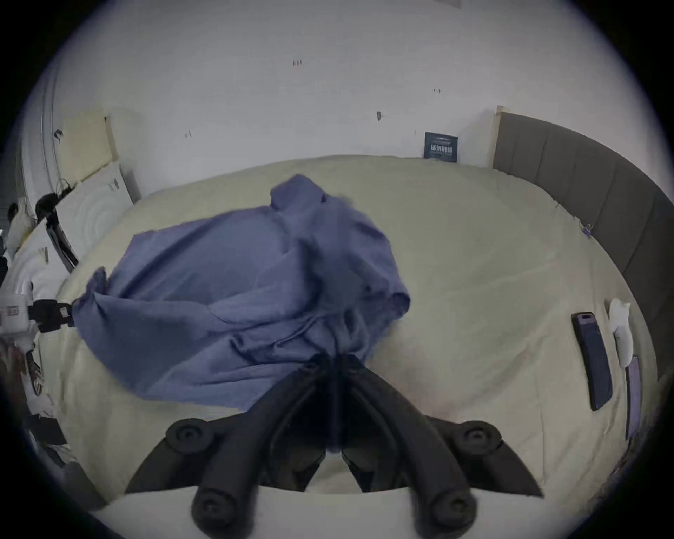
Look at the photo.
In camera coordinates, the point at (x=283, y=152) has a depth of 81 centimetres.
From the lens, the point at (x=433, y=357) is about 15 centimetres away.
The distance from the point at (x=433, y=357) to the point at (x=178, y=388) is 23 centimetres.
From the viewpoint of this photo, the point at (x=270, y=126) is 72 centimetres away.
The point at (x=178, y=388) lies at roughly 12 centimetres from the camera.
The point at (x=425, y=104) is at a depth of 63 centimetres.
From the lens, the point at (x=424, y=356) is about 15 centimetres away.
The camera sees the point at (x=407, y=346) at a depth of 16 centimetres.
